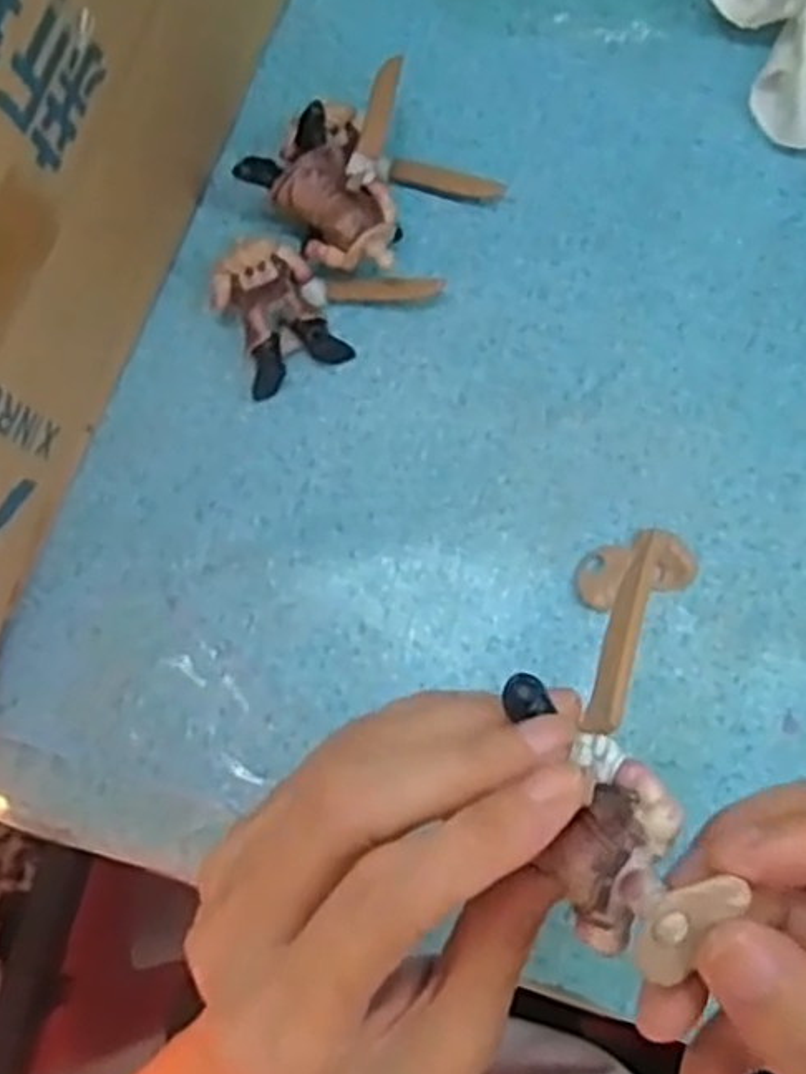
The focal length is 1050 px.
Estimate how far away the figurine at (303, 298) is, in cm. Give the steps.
Edges: (251, 379), (443, 288)
True size: about 7.8 cm
Apparent size = sqrt((443 - 251)^2 + (379 - 288)^2) = 212 px
Depth = focal length * true size / apparent size = 1050 * 7.8 / 212 = 38.6 cm
